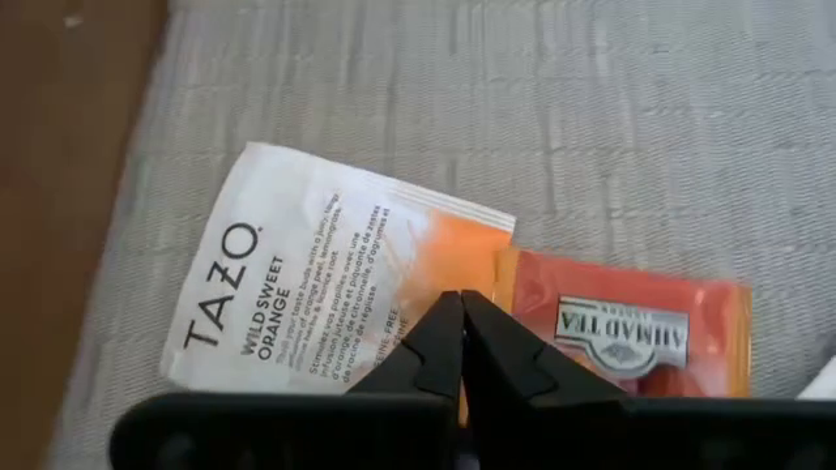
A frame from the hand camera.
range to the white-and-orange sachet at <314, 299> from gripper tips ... 39 millimeters.
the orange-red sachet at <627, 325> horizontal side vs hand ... Right.
